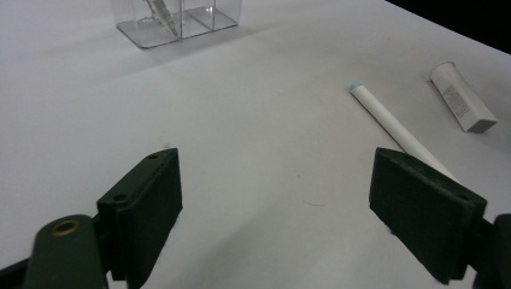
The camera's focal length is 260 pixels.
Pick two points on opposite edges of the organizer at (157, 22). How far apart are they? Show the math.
Actual size ~ 13.2 cm
Opposite edges: (116, 24), (238, 24)
Apparent size = 238 - 116 = 122 px
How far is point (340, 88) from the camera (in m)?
0.27
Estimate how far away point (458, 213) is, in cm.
6.5
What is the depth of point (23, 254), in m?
0.12
